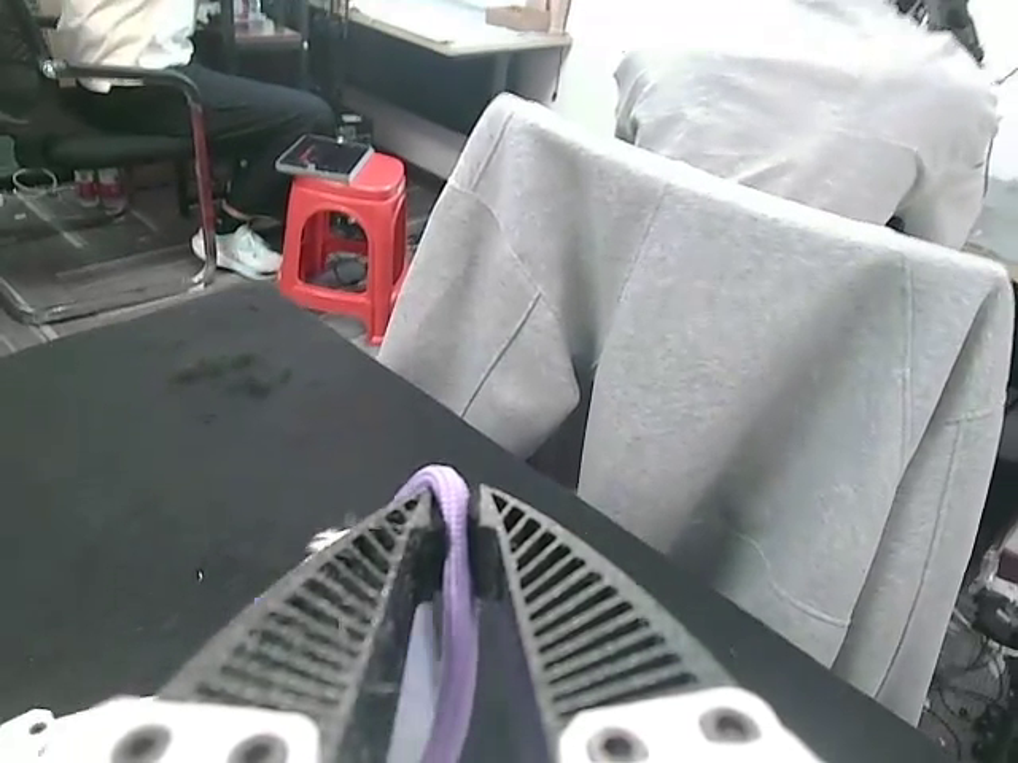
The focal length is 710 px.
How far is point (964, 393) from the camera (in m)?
0.576
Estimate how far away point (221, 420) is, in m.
0.635
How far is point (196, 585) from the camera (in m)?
0.494
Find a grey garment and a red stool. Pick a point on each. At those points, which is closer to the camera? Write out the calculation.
Grey garment: pixel (792, 366), depth: about 61.6 cm
Red stool: pixel (373, 199), depth: about 180.5 cm
Depths: 61.6 < 180.5
Closer to the camera: grey garment
